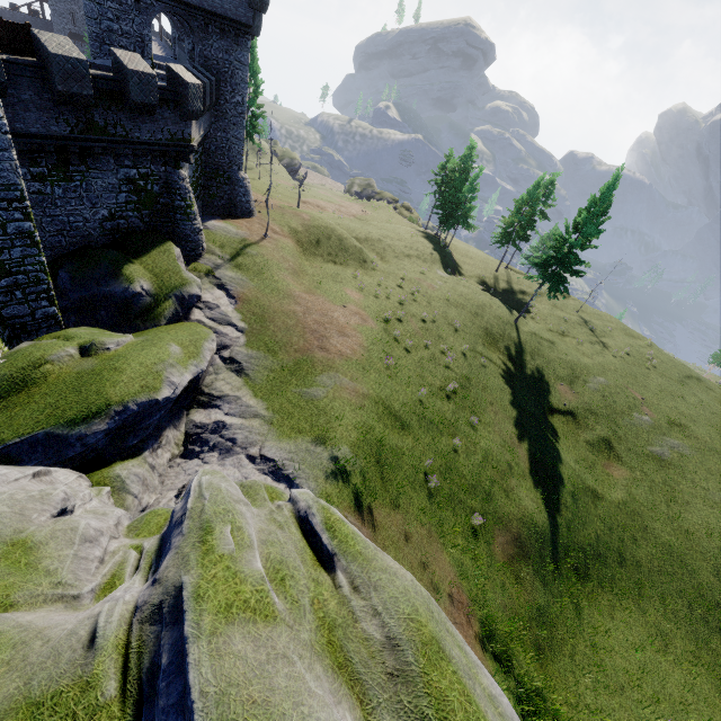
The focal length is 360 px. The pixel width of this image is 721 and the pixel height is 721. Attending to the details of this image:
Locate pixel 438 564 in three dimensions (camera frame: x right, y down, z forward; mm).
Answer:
(3397, 8871, 15641)

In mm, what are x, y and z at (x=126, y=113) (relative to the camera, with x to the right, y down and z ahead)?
(-11662, -12336, 17984)

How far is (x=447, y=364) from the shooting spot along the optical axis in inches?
1093

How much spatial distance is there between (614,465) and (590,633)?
44.0 feet

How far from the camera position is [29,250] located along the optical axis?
13.9 meters

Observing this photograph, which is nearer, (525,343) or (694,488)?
(694,488)

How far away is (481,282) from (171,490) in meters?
45.2

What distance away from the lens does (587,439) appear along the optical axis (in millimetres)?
29359

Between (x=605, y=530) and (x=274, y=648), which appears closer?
(x=274, y=648)

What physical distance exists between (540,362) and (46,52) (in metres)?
37.9

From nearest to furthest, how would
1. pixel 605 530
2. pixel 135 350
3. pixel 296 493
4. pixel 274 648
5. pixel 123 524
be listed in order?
pixel 274 648
pixel 296 493
pixel 123 524
pixel 135 350
pixel 605 530

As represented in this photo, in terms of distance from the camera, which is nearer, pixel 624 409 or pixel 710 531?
pixel 710 531

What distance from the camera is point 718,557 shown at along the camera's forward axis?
23156 millimetres

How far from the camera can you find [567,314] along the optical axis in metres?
47.0

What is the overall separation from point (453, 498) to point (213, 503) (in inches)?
630

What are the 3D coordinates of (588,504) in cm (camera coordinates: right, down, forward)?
(1554, 979, 2456)

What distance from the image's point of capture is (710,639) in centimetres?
2006

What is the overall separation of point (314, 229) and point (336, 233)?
223 centimetres

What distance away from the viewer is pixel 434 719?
10.3 ft

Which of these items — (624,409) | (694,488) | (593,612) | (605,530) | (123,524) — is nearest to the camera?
(123,524)

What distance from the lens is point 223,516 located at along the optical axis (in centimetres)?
564

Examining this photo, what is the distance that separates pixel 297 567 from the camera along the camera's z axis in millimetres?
5207

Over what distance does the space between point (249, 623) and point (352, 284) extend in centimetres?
2844
